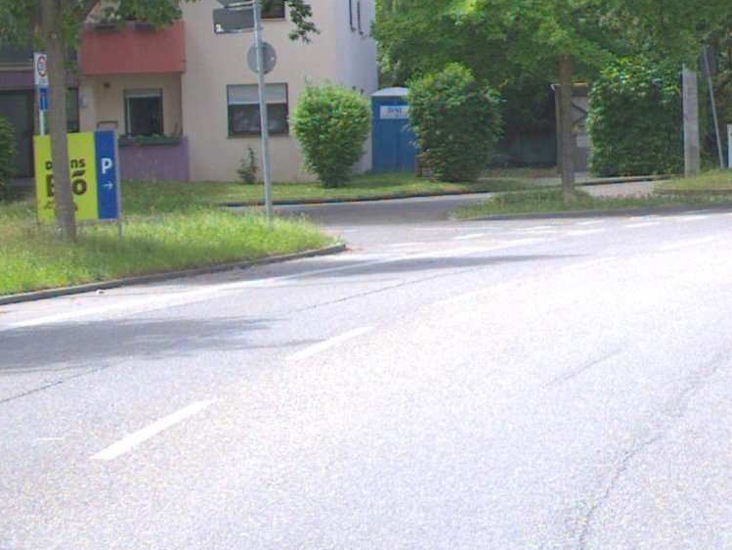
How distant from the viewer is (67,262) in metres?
34.7

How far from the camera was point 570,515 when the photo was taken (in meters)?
12.7

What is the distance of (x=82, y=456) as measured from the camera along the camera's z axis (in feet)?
50.5

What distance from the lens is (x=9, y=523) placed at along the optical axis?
42.1 ft

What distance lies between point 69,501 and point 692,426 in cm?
416

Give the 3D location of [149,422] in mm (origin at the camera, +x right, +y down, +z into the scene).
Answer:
(-1098, 740, 17158)

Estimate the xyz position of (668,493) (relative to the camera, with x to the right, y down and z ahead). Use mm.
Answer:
(1242, 890, 13732)

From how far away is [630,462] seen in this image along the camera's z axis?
48.6ft

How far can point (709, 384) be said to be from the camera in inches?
740

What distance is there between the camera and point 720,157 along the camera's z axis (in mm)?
72060

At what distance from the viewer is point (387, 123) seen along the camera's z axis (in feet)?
249

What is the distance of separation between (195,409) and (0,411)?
1.11 metres

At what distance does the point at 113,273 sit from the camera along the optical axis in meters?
34.7

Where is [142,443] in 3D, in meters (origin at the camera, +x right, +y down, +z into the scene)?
(-1.06, 0.79, 16.06)
